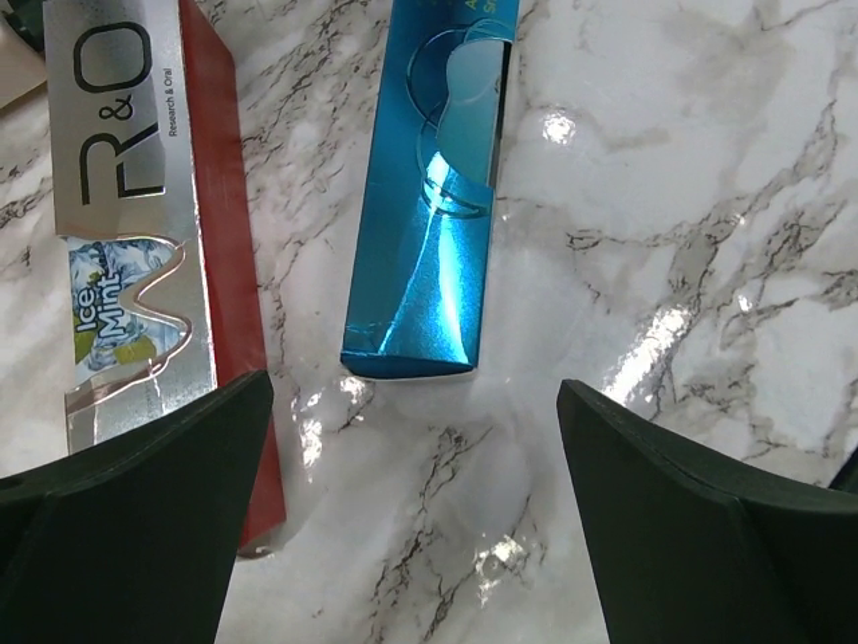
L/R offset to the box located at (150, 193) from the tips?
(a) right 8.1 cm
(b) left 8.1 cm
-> (b) left 8.1 cm
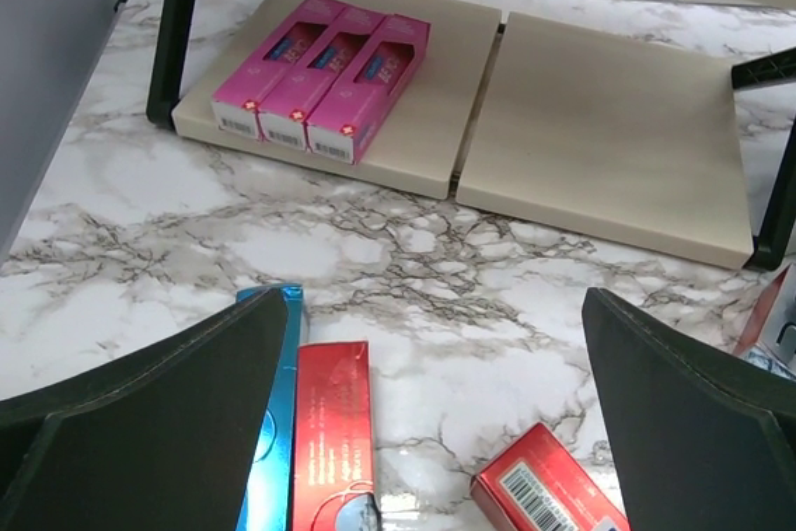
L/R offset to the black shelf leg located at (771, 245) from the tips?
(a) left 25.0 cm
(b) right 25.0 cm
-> (b) right 25.0 cm
